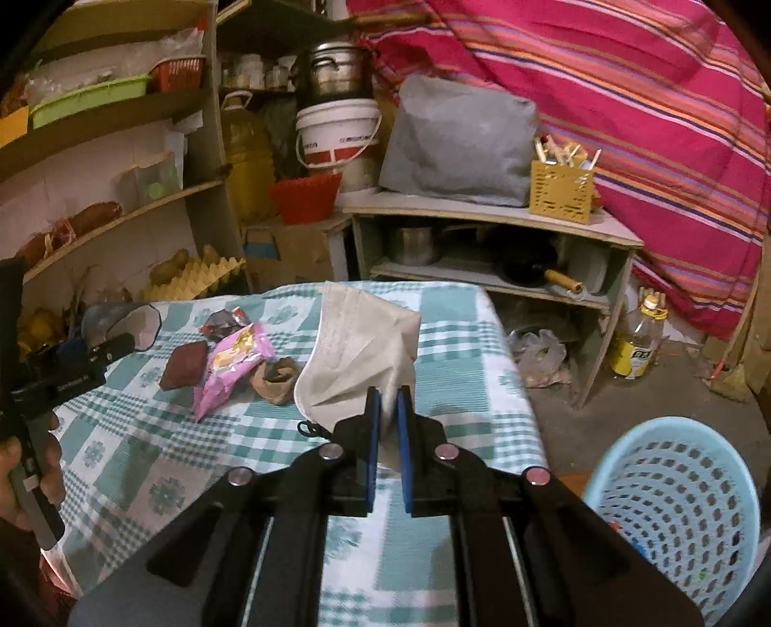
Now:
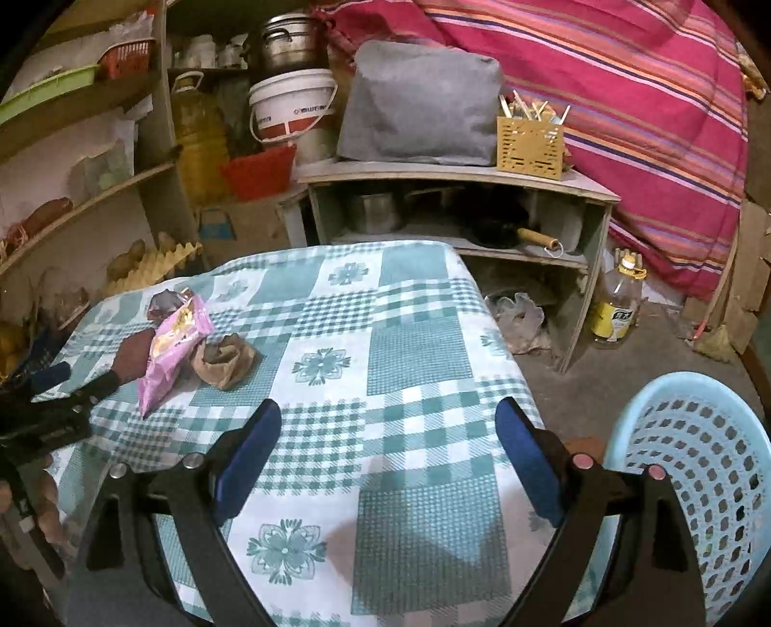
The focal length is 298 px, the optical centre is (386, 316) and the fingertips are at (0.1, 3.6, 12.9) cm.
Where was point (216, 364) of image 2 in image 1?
[275, 383]
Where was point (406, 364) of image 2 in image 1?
[436, 396]
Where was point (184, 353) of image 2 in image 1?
[245, 371]
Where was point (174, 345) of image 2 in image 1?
[236, 363]
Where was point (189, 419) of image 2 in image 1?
[244, 426]
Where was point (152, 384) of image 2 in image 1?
[211, 394]
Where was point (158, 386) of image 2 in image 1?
[216, 396]
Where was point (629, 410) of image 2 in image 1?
[614, 448]
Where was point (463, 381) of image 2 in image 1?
[481, 414]
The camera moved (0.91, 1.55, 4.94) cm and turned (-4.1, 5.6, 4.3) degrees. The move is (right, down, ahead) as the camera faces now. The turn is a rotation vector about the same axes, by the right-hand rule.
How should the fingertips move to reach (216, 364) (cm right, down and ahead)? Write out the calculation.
Same point in image 1: (275, 383)
Lens distortion: too large to triangulate
Depth by eye ≈ 21.2 cm
Right of the camera ≈ -13.9 cm
Down from the camera ≈ 3.9 cm
Offset = (right, down, depth) - fingertips = (-13.9, 3.9, 21.2) - (0.1, 3.6, 12.9) = (-14.0, 0.3, 8.3) cm
If I closed now, would that point be between the fingertips? no
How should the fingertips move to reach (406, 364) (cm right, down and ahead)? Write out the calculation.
Same point in image 1: (436, 396)
Lens distortion: small
Corrected for the turn = (436, 396) rotated by (4.1, -5.6, -4.3) degrees = (411, 370)
Shift in y = 370 - 364 = 6 px, too small to triangulate
Depth by eye ≈ 23.2 cm
Right of the camera = (x - centre x) · depth / focal length = (406 - 386) · 23.2 / 298 = 1.6 cm
Down from the camera = (y - centre y) · depth / focal length = (364 - 316) · 23.2 / 298 = 3.7 cm
Offset = (right, down, depth) - fingertips = (1.6, 3.7, 23.2) - (0.1, 3.6, 12.9) = (1.5, 0.1, 10.3) cm
If I closed now, would that point be between the fingertips? no
